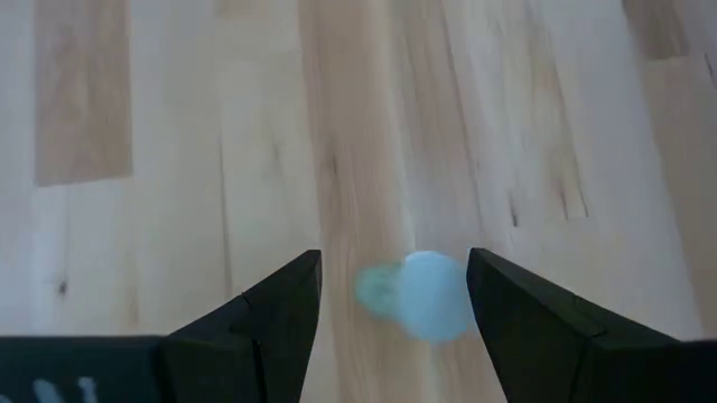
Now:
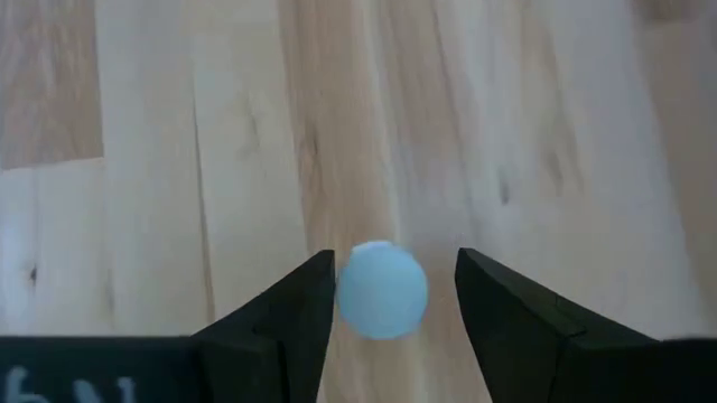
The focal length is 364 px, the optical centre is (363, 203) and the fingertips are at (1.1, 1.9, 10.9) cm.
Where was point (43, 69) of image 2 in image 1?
[78, 95]
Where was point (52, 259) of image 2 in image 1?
[80, 270]
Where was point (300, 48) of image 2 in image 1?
[322, 75]
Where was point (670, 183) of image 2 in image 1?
[673, 206]
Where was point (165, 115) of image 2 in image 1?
[192, 137]
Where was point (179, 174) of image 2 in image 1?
[204, 192]
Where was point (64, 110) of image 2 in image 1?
[97, 131]
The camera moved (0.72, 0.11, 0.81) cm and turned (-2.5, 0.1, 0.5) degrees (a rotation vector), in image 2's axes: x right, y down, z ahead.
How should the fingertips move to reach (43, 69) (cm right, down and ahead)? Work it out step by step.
Match in image 1: (78, 95)
Lens distortion: small
Corrected for the turn = (78, 95) rotated by (2.5, -0.1, -0.5) degrees = (72, 80)
Shift in x = 72 - 43 = 29 px
Pixels from centre = 72 - 363 = -291 px
Depth = (focal length * move right - pixels from centre * move ahead) / shift = (364 * 0.72 - (-291) * 0.81) / 29 = (262.08 - (-235.71)) / 29 = 497.79 / 29 = 17.2 cm
Right of the camera ~ -15.4 cm
Down from the camera ~ -6.4 cm
From the fingertips = (right, down, depth) - fingertips = (-15.4, -6.4, 17.2) - (1.1, 1.9, 10.9) = (-16.5, -8.3, 6.3) cm
Would closing now pinch that exact spot? no
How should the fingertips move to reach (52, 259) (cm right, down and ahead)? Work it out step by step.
Match in image 1: (80, 270)
Lens distortion: small
Corrected for the turn = (80, 270) rotated by (2.5, -0.1, -0.5) degrees = (82, 256)
Shift in x = 82 - 52 = 30 px
Pixels from centre = 82 - 363 = -281 px
Depth = (focal length * move right - pixels from centre * move ahead) / shift = (364 * 0.72 - (-281) * 0.81) / 30 = (262.08 - (-227.61)) / 30 = 489.69 / 30 = 16.3 cm
Right of the camera ~ -14.2 cm
Down from the camera ~ 2.5 cm
From the fingertips = (right, down, depth) - fingertips = (-14.2, 2.5, 16.3) - (1.1, 1.9, 10.9) = (-15.3, 0.6, 5.4) cm
Would closing now pinch that exact spot? no
